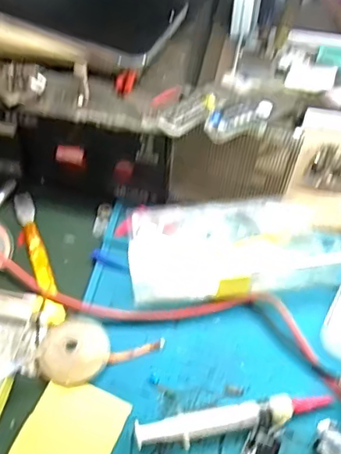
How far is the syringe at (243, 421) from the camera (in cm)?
32.1
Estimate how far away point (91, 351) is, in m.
0.344
